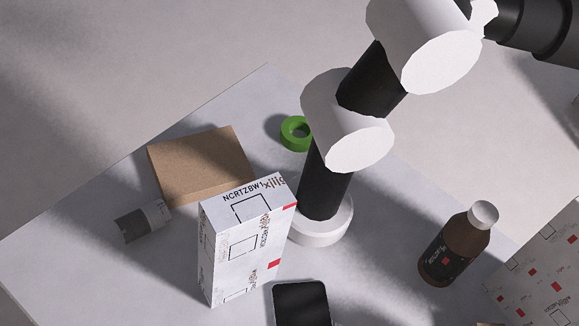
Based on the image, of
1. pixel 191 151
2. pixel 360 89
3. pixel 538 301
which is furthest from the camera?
pixel 191 151

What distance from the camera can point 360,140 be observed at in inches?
20.00

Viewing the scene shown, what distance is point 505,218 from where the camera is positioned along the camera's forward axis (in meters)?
1.564

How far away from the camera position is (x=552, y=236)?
0.546 m

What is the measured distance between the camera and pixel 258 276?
1.978 feet

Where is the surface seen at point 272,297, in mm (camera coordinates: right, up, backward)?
(-20, -159, -617)

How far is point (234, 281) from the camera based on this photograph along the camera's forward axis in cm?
57.5

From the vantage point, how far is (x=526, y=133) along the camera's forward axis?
1.790 m

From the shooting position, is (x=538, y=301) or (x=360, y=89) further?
(x=538, y=301)

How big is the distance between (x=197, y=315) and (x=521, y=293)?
14.92 inches

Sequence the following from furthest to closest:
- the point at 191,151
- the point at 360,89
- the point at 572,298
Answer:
the point at 191,151, the point at 572,298, the point at 360,89

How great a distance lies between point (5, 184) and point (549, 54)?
132.9 cm

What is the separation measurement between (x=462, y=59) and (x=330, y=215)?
27.1cm

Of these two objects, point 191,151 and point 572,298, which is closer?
point 572,298

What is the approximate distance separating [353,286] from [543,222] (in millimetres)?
1153

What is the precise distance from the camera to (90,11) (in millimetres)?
1838

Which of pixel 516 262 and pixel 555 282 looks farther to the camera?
pixel 516 262

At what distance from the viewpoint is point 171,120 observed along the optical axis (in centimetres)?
160.3

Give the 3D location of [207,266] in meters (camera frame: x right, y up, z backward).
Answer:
(-0.086, -0.107, -0.545)

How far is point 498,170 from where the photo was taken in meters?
1.674

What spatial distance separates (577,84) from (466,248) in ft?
5.605

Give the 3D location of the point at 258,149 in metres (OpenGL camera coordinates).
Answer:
(-0.045, 0.019, -0.754)

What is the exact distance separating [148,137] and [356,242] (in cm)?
101.9
